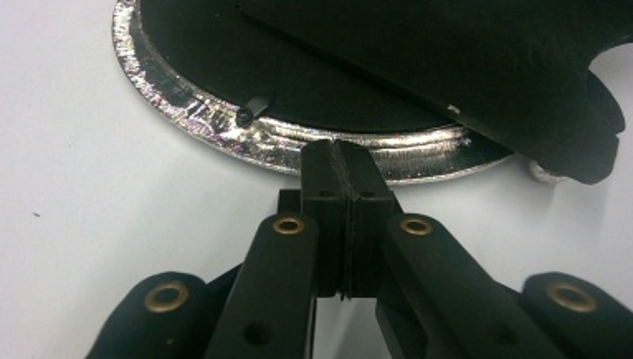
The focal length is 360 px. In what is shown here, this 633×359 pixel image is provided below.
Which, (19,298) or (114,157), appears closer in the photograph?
(19,298)

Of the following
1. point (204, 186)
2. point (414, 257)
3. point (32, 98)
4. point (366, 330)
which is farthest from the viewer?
point (32, 98)

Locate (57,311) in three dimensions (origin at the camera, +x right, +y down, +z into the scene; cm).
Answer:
(-7.7, 3.9, 10.3)

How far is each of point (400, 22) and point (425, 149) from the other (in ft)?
0.170

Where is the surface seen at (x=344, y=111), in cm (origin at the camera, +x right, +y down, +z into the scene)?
(0.9, -2.1, 11.1)

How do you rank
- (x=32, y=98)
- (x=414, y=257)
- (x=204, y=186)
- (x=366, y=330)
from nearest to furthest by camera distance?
(x=414, y=257) < (x=366, y=330) < (x=204, y=186) < (x=32, y=98)

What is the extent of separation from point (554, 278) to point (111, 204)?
0.124 m

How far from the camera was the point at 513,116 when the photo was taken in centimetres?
9.7

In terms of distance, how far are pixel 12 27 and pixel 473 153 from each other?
0.680 ft

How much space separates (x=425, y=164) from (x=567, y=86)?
0.138 feet

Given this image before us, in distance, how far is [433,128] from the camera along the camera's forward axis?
0.348ft

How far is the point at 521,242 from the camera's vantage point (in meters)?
0.105

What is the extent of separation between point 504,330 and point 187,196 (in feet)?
0.322

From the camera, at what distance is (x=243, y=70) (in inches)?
4.81

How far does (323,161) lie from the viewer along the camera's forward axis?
9.3 cm

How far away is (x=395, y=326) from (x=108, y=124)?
0.407ft

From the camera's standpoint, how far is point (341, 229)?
79mm

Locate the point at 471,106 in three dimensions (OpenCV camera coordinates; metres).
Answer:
(0.043, -0.020, 0.101)

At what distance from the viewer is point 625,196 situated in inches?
4.30

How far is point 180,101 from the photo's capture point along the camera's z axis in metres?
0.118

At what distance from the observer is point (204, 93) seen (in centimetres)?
11.7

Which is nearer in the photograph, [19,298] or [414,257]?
[414,257]
